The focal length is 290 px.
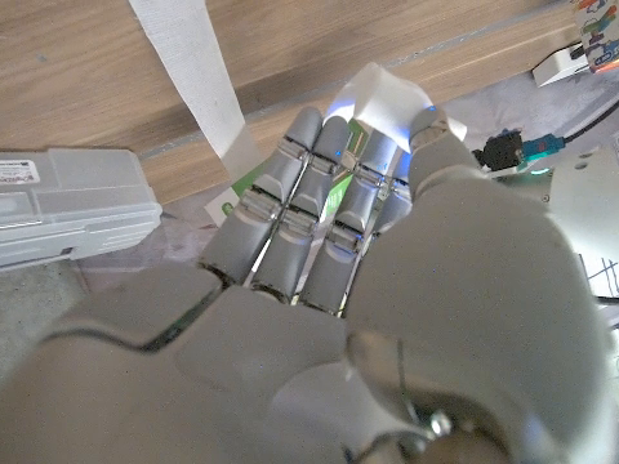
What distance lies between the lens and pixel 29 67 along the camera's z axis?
257 millimetres

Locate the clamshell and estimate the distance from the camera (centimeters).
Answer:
(17, 213), 31.9 centimeters

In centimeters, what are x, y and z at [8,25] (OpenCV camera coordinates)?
(-20.8, -13.3, 22.1)

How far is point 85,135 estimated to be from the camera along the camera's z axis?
367 mm

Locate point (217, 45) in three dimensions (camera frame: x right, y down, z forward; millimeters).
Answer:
(-89, -169, 296)

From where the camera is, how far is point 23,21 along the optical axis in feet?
0.73

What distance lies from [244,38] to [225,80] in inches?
1.80

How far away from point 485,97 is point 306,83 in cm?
54.6

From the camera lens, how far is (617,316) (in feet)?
2.17

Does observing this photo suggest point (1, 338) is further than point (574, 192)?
Yes

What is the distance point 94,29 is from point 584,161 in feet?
1.26

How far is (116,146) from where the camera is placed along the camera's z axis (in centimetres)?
41.0

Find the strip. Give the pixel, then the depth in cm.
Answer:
(190,58), 29.5 cm

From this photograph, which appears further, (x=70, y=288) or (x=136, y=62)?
(x=70, y=288)

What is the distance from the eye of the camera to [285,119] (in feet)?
1.63

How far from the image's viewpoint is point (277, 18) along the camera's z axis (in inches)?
11.40

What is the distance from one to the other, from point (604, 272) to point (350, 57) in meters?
0.78

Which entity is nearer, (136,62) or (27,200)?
(136,62)

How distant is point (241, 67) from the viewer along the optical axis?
1.114 ft
